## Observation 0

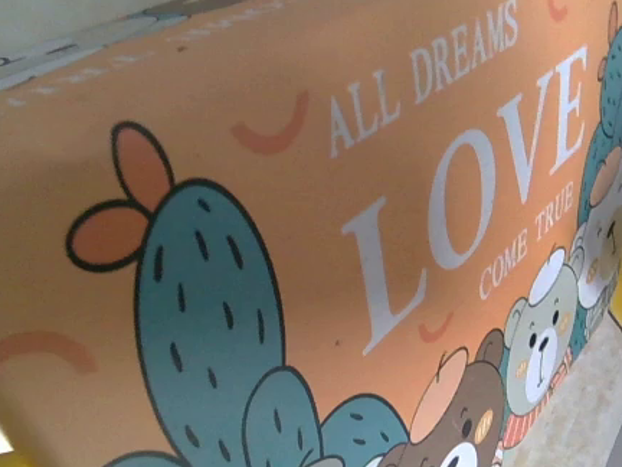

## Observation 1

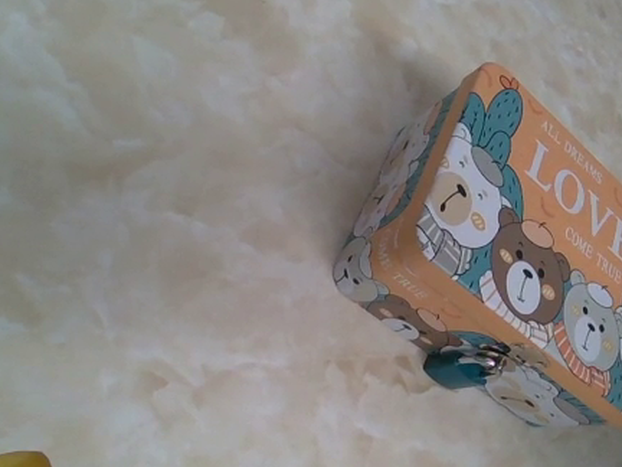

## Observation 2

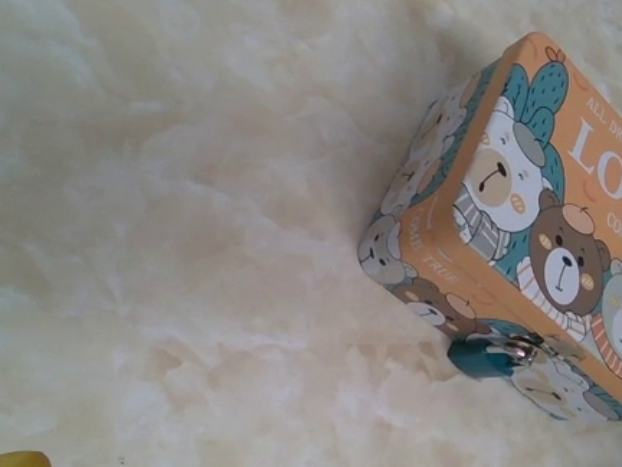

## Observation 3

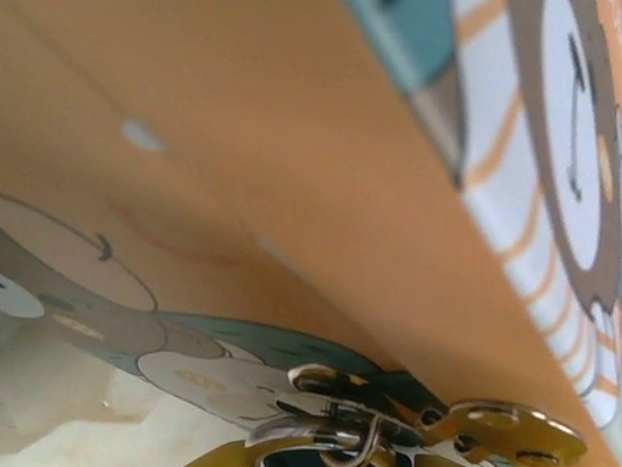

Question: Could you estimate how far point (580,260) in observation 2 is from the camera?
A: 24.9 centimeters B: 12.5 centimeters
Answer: A: 24.9 centimeters

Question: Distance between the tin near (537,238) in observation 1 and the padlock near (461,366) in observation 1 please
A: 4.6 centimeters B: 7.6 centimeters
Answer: B: 7.6 centimeters

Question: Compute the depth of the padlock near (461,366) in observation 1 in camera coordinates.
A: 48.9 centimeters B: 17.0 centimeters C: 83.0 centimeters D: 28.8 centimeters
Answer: D: 28.8 centimeters

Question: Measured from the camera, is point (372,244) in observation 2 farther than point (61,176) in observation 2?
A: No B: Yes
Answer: B: Yes

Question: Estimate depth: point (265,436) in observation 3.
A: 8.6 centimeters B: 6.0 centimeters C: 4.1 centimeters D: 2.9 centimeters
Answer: A: 8.6 centimeters

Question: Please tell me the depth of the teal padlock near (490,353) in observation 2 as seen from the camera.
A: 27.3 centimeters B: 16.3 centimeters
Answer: A: 27.3 centimeters

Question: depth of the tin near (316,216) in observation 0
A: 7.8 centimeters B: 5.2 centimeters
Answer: A: 7.8 centimeters

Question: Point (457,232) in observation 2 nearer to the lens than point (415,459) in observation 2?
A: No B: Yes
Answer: B: Yes

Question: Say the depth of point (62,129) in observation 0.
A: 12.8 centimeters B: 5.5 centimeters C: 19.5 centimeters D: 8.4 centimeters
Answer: B: 5.5 centimeters

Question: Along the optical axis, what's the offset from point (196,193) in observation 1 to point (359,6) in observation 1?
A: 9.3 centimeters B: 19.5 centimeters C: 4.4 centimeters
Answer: A: 9.3 centimeters

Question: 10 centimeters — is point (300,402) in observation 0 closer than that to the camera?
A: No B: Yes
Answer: B: Yes

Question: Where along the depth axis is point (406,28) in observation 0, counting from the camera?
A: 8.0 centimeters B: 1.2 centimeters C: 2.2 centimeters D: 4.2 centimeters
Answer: A: 8.0 centimeters

